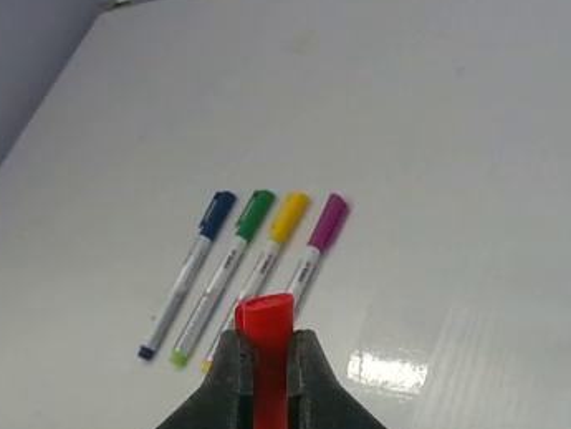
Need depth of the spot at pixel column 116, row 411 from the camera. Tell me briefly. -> Maybe 433 mm.
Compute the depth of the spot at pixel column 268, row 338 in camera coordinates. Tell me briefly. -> Depth: 137 mm.
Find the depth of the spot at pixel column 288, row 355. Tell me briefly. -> About 125 mm from the camera.
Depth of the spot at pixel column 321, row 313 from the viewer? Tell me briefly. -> That's 396 mm.
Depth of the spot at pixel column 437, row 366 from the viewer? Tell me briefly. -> Roughly 337 mm.
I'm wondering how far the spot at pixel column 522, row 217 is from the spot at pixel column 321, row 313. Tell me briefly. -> About 128 mm, straight-line.
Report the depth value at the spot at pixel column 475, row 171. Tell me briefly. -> 402 mm.
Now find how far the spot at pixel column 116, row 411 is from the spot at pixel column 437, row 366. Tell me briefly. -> approx 225 mm
